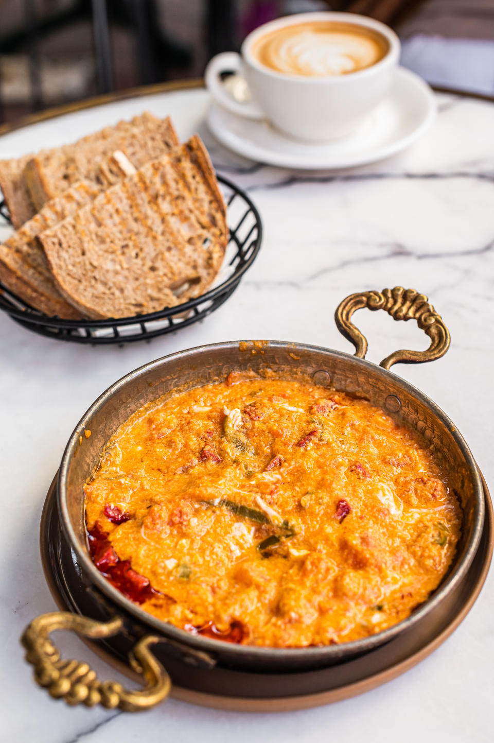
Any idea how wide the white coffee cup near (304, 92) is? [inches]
For the white coffee cup near (304, 92), the width is 3.2 in.

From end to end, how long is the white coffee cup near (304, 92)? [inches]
The estimated length of the white coffee cup near (304, 92) is 4.6 in.

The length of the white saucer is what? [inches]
A ruler laid along the white saucer would read about 5.6 in.

